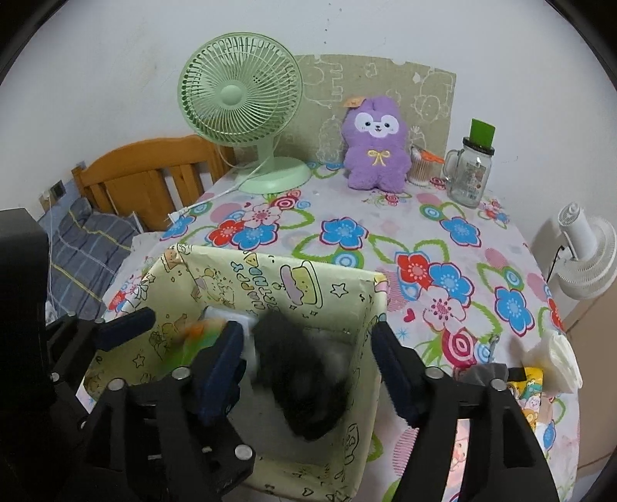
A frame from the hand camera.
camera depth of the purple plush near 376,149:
0.41m
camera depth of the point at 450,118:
0.41m
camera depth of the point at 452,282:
0.28m
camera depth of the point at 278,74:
0.28m
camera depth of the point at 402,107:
0.43m
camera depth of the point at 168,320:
0.20m
